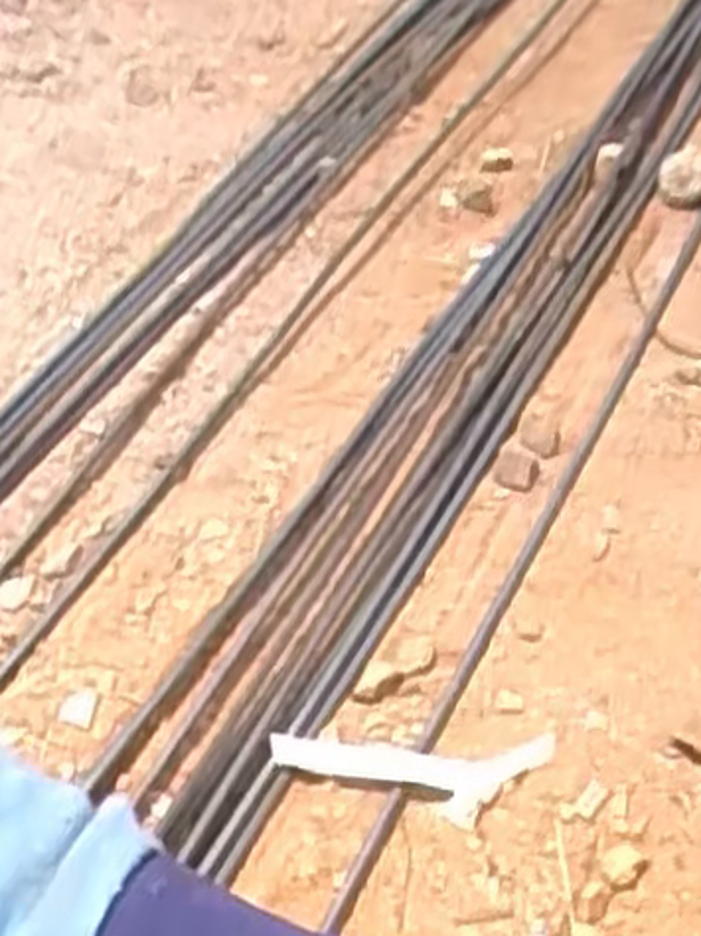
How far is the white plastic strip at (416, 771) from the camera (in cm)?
70.3
